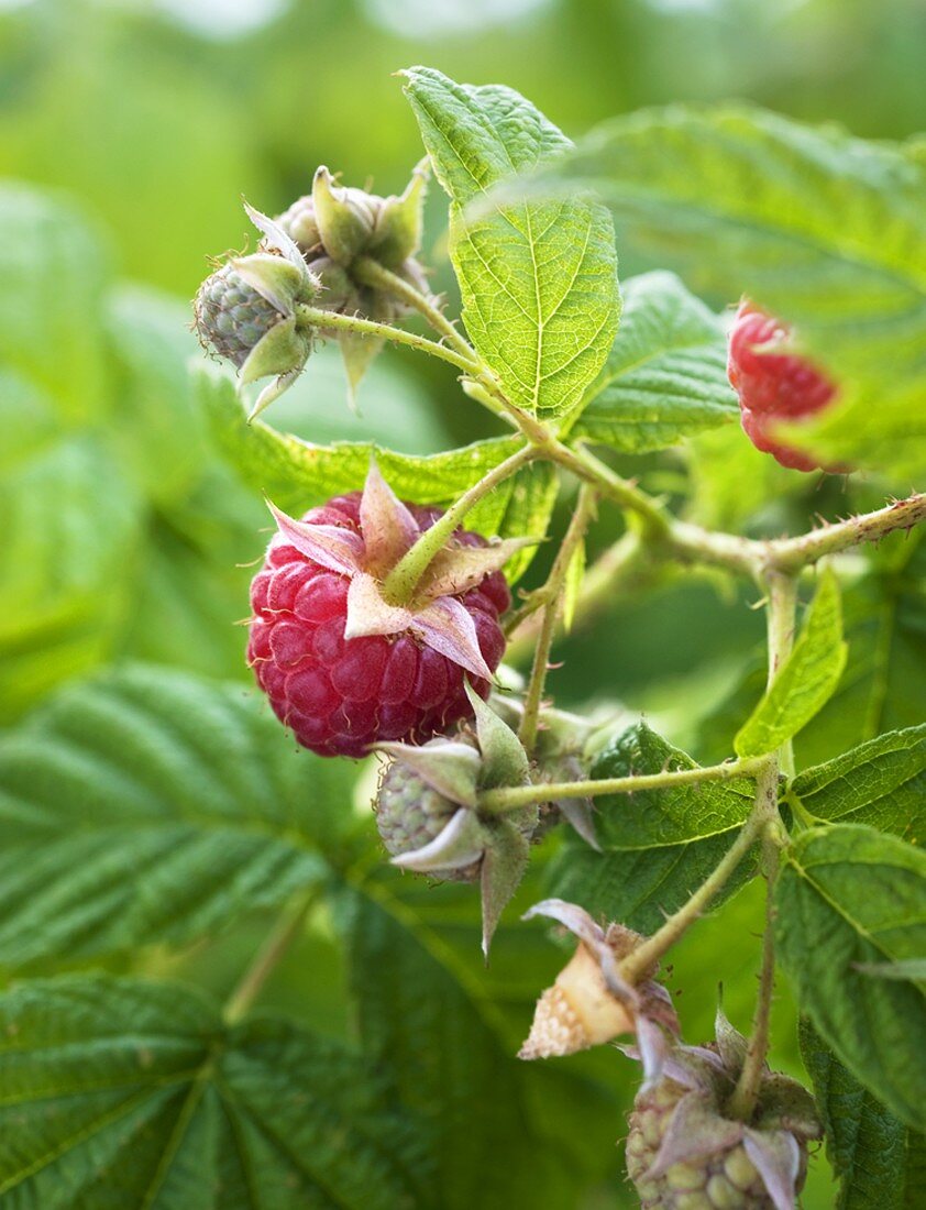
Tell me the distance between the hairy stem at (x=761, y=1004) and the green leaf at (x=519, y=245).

Straight-line distance, the hairy stem at (x=761, y=1004) to the green leaf at (x=519, y=245): 6.3 cm.

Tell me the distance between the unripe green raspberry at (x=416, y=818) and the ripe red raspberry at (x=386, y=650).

Straight-line distance, the unripe green raspberry at (x=416, y=818) to the ripe red raspberry at (x=386, y=650): 1.4 cm.

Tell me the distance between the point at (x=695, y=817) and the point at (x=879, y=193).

Straight-line distance, the point at (x=695, y=817) to the point at (x=879, y=193): 5.7 cm.

